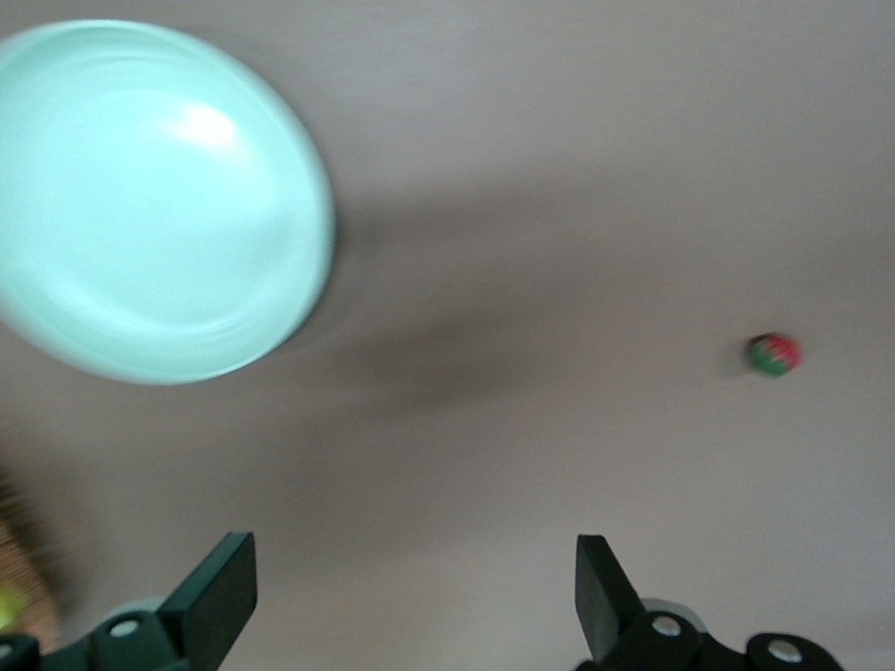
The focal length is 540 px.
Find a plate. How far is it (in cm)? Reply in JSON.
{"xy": [154, 196], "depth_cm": 31.6}
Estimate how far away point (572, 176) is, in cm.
34.2
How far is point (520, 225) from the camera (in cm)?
35.0
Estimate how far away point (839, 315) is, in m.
0.398
